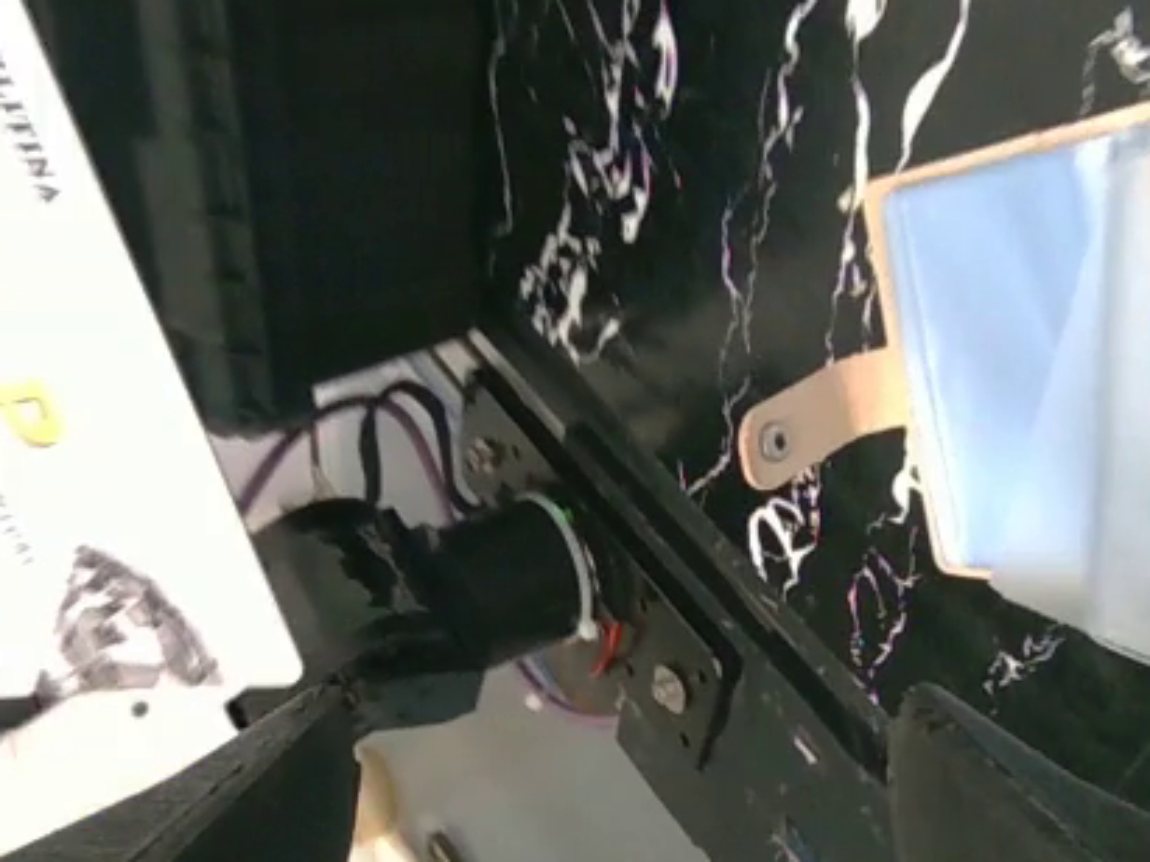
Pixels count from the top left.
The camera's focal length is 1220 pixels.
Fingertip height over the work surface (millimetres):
160
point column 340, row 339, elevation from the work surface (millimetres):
67
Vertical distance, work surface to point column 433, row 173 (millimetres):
23
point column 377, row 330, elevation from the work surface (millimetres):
50
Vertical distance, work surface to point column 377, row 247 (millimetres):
49
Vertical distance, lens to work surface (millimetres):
223
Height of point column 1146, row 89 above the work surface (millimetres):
0
